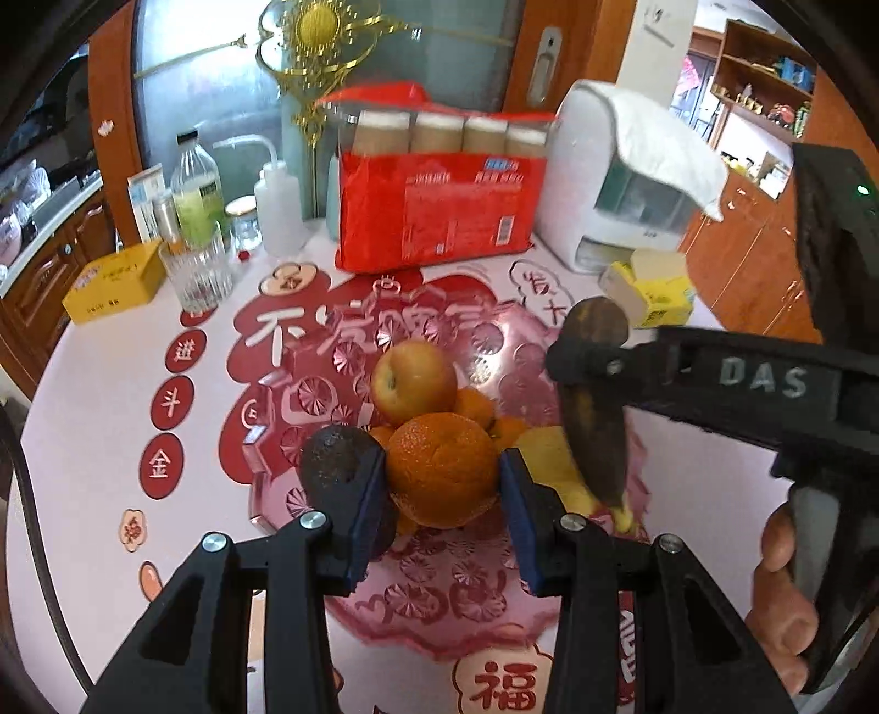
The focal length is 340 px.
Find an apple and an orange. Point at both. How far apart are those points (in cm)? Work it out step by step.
Apple: pixel (413, 378), depth ≈ 22.4 cm
Orange: pixel (440, 467), depth ≈ 11.0 cm
Gap in the image plane ≈ 3.3 cm
Depth gap = 22.4 − 11.0 = 11.4 cm
Distance = √(gap in the image plane² + depth gap²) = √(3.3² + 11.4²) = 11.9 cm
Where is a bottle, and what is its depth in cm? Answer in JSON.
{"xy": [196, 189], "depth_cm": 31.0}
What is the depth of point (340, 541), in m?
0.07
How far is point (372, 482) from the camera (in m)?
0.10
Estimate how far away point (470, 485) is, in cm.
11.1
